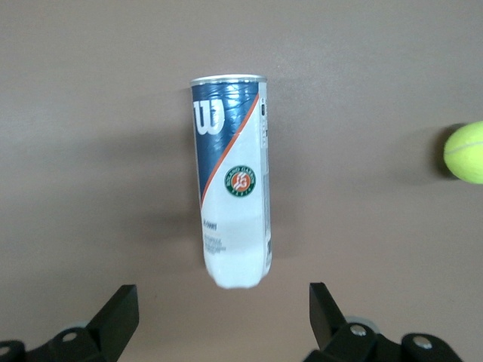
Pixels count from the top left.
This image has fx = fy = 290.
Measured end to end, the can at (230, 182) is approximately 207mm.
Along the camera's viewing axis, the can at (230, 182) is 273mm out.
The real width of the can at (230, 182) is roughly 68mm.
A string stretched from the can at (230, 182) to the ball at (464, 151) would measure 242mm.
